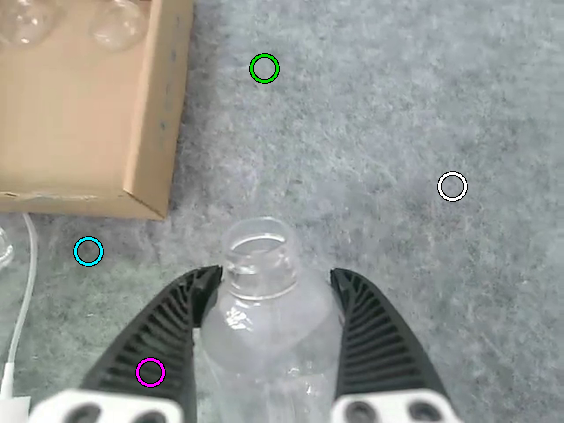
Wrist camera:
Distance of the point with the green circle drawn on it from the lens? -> 26.7 centimeters
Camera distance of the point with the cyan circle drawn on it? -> 24.2 centimeters
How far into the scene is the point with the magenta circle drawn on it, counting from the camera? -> 8.7 centimeters
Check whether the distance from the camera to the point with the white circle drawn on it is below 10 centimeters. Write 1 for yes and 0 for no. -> 0
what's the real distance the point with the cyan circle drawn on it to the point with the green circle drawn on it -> 16.1 centimeters
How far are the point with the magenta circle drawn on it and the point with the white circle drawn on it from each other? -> 20.5 centimeters
